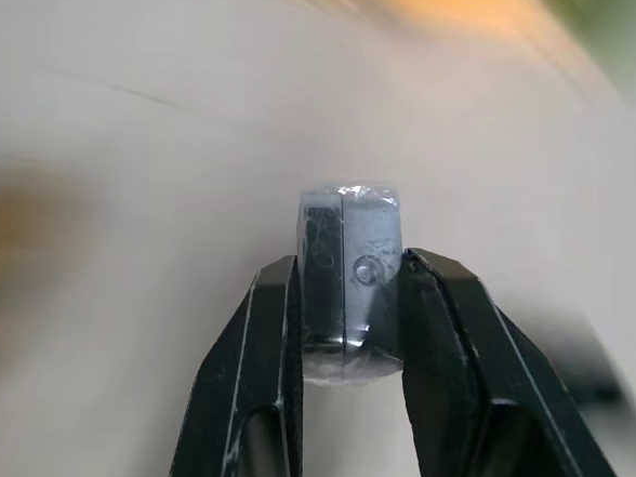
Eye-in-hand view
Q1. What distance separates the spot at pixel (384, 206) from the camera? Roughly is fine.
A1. 93 mm.

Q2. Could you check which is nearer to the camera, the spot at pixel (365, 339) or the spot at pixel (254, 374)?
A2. The spot at pixel (254, 374).

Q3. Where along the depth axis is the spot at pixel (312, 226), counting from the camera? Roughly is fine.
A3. 91 mm.

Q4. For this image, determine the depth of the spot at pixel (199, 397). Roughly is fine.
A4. 60 mm.

